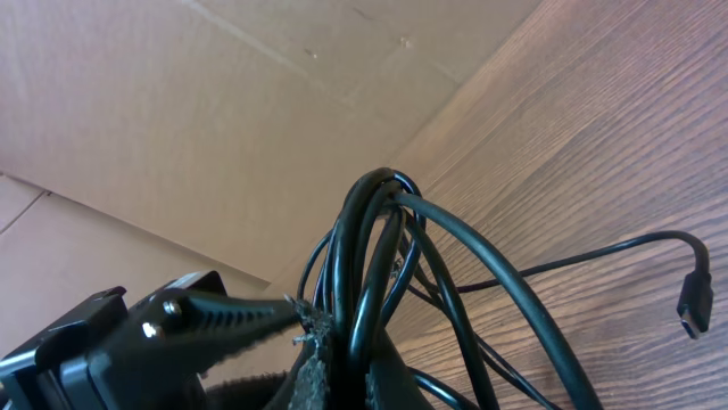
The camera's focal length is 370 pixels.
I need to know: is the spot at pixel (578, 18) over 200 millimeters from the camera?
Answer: Yes
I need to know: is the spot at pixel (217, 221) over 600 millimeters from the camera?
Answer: Yes
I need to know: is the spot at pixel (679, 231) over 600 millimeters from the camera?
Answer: No
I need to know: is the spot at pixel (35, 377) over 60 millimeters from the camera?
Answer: Yes
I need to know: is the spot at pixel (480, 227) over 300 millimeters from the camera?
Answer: Yes
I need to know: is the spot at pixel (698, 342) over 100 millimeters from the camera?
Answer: Yes
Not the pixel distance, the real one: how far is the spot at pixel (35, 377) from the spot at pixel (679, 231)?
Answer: ~342 millimeters
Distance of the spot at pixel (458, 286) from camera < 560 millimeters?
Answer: Yes
